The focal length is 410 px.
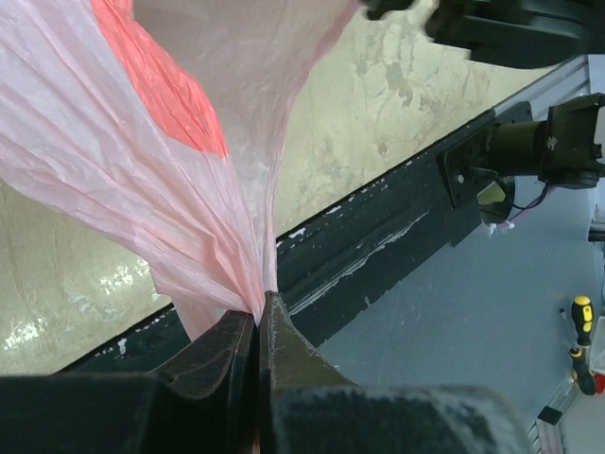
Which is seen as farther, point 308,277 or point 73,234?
point 308,277

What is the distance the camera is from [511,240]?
57.4cm

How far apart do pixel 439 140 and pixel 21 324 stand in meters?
0.433

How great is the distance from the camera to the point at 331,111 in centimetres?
37.3

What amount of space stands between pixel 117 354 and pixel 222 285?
0.206 m

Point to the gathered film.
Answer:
(187, 218)

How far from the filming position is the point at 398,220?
43.4 cm

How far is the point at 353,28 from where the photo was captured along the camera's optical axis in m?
0.378

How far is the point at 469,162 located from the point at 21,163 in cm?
47.1

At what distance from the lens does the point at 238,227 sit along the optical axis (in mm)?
116

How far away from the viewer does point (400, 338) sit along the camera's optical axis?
1.482 ft

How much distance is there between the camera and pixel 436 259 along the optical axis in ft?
1.565

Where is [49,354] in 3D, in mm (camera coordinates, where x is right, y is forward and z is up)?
(-165, 254, -83)

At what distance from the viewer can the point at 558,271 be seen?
67.2 cm

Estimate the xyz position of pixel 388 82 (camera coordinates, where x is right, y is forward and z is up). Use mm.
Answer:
(86, 413, 145)

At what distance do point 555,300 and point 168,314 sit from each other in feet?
2.097
